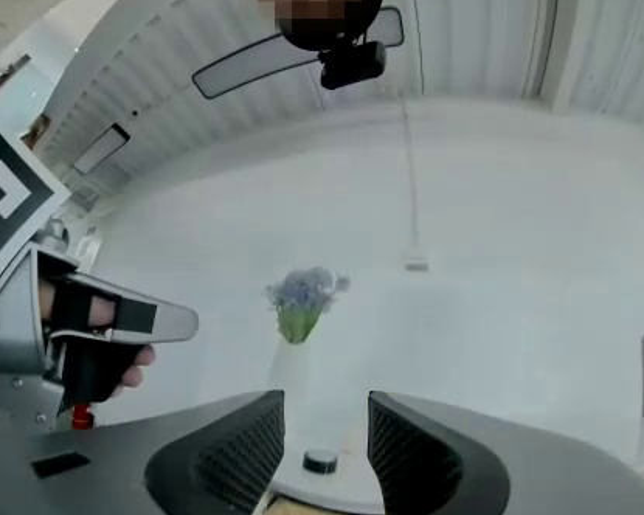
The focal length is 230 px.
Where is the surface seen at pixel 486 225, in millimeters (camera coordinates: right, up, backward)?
(701, 147, -888)

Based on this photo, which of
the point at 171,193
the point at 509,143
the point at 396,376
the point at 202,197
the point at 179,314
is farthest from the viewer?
the point at 171,193

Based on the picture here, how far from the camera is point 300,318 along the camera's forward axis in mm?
400

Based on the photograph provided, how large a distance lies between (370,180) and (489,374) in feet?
3.31

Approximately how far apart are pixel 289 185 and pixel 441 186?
81.9 centimetres

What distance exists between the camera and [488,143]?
1.07 m

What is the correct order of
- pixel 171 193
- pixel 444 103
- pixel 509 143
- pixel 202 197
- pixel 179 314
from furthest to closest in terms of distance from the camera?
1. pixel 171 193
2. pixel 202 197
3. pixel 444 103
4. pixel 509 143
5. pixel 179 314

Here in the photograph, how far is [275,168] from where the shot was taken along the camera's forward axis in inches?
57.73

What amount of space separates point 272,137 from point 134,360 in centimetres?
182.1

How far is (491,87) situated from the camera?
1198 mm

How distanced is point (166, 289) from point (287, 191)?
3.187ft

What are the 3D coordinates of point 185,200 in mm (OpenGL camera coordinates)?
(-1062, 457, -1677)

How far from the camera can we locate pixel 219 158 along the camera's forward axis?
5.829ft

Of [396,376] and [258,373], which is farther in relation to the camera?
[258,373]

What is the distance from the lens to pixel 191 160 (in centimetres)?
196.3

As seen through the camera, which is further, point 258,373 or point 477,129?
point 477,129

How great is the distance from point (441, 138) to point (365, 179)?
0.51 meters

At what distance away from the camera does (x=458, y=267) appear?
85.4 centimetres

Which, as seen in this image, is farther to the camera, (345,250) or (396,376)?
(345,250)

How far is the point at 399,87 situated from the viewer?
4.576 feet

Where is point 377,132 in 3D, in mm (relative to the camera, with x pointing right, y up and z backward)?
(335, 760, -1329)

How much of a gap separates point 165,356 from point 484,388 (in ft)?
5.01

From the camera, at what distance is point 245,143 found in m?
1.75
